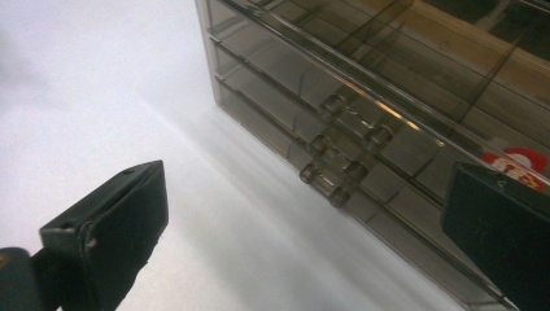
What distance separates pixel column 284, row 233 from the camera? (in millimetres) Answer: About 189mm
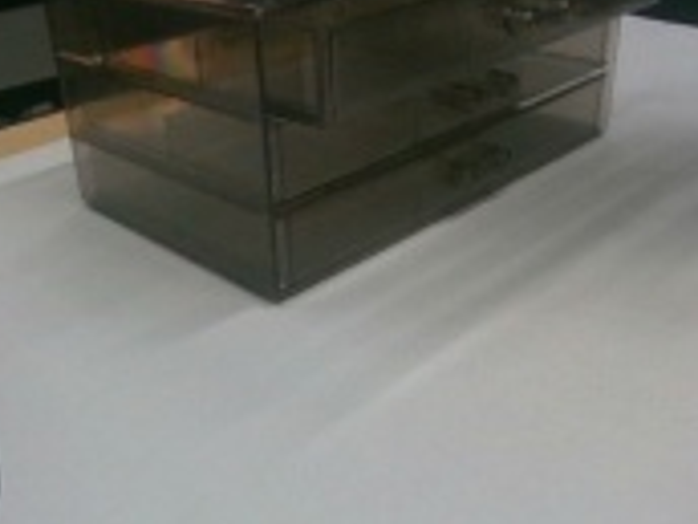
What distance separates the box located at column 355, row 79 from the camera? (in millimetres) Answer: About 317mm
